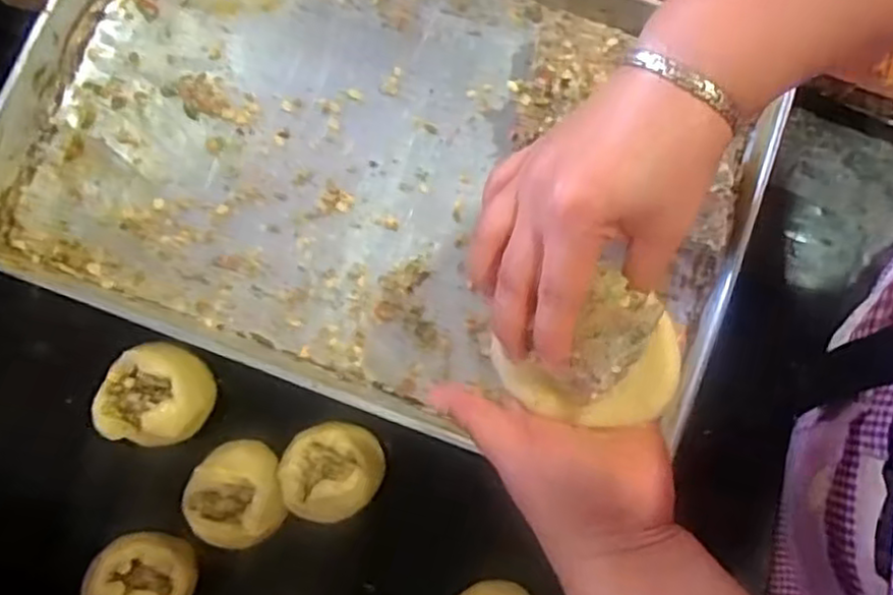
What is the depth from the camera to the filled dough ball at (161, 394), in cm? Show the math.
Edges: (93, 397), (217, 397)
Actual size across the view: about 9.8 cm
Apparent size = 217 - 93 = 124 px
Focal length: about 700 px
Depth = focal length * actual size / apparent size = 700 * 9.8 / 124 = 55.3 cm
